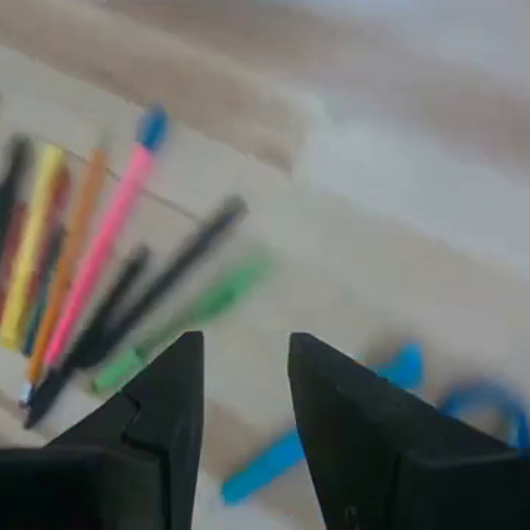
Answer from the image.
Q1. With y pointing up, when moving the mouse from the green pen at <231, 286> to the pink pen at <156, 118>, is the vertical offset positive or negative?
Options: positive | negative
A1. positive

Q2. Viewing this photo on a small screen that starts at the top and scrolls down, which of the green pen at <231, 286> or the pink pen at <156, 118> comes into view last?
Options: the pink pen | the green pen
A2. the green pen

